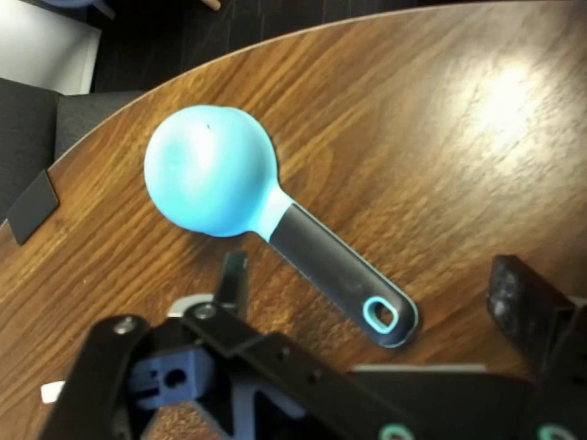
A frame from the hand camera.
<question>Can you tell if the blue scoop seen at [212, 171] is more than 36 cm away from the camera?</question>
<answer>No.</answer>
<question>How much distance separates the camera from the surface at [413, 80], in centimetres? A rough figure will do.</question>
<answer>18 cm.</answer>
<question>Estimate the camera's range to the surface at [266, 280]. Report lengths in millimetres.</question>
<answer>Its depth is about 210 mm.</answer>
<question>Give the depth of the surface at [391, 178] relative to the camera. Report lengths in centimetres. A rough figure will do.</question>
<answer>Roughly 18 cm.</answer>
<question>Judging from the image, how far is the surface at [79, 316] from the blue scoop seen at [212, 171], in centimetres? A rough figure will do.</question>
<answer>Roughly 16 cm in a straight line.</answer>
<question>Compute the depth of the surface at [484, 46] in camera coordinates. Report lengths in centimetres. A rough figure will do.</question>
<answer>The surface at [484, 46] sits about 17 cm away.</answer>
